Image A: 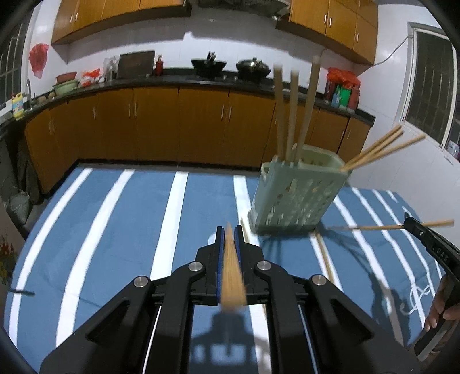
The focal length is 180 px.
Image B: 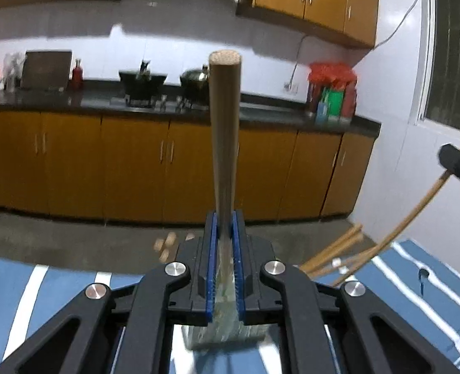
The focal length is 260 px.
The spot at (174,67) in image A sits 4.8 ft from the camera.
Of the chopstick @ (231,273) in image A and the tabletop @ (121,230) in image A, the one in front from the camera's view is the chopstick.
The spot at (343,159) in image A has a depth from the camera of 5.3 ft.
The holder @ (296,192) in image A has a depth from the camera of 0.8 ft.
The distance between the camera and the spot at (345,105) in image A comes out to 5.2 ft.
